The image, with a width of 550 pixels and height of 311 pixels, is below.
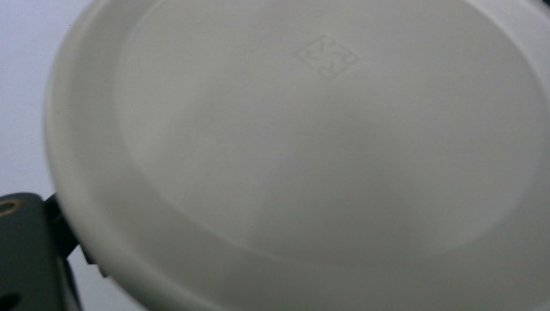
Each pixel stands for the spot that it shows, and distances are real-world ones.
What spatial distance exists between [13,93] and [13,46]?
54 mm

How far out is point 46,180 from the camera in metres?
0.188

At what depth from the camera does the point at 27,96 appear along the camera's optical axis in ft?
0.714

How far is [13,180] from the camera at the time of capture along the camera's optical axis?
0.615 feet

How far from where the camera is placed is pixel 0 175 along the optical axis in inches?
7.42

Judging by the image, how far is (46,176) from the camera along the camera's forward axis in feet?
0.621

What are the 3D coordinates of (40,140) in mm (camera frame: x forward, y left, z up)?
(201, 169, 11)

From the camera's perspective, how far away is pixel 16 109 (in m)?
0.212

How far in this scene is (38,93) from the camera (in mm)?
219

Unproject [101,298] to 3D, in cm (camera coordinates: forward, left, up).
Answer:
(15.9, 9.9, -8.2)

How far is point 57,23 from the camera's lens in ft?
0.836

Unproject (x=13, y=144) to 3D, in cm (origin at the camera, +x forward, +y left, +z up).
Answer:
(19.9, 18.6, 0.8)

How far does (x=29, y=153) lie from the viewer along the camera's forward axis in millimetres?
196
